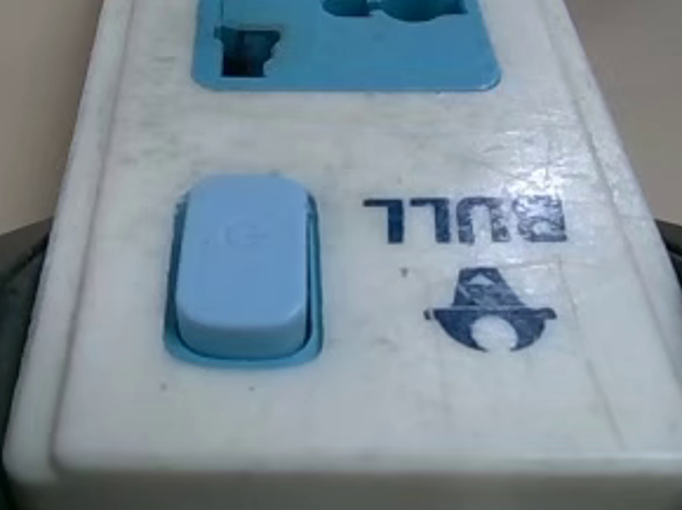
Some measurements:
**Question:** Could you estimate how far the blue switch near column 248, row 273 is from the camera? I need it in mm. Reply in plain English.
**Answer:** The estimated depth of the blue switch near column 248, row 273 from the camera is 76 millimetres.

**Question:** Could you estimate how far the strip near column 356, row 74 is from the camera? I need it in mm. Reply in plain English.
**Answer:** The estimated depth of the strip near column 356, row 74 from the camera is 101 millimetres.

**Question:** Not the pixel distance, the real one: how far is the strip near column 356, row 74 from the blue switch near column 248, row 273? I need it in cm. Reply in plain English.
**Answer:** Straight-line distance, the strip near column 356, row 74 to the blue switch near column 248, row 273: 3.3 centimetres.

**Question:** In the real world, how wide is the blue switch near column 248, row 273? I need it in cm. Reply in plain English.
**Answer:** For the blue switch near column 248, row 273, the width is 1.2 centimetres.

